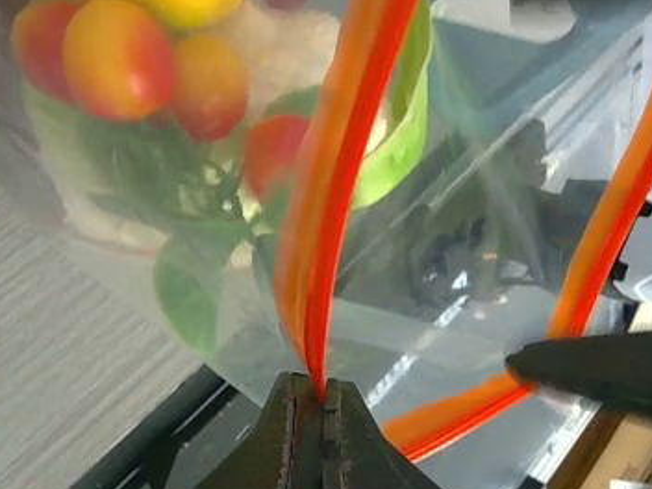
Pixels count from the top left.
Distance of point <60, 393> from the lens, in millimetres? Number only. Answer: 371
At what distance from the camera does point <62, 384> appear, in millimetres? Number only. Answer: 370
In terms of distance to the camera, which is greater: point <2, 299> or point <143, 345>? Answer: point <143, 345>
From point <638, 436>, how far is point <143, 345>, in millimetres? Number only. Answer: 1182
